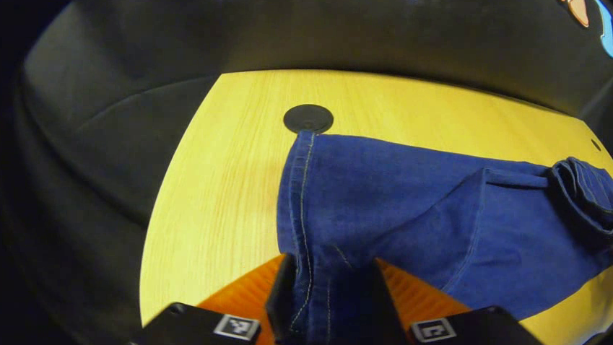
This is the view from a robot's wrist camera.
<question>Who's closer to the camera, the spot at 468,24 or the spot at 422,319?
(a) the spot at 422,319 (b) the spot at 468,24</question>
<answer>a</answer>
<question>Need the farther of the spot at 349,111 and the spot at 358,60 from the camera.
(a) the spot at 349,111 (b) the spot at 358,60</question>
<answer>b</answer>
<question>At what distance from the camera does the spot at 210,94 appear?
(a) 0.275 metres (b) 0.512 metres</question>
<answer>a</answer>
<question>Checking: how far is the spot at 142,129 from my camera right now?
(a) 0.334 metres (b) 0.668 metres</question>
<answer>a</answer>
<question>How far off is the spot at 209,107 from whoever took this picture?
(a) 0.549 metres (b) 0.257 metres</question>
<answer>b</answer>
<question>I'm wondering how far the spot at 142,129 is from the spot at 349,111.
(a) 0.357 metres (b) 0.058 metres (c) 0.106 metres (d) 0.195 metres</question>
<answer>a</answer>
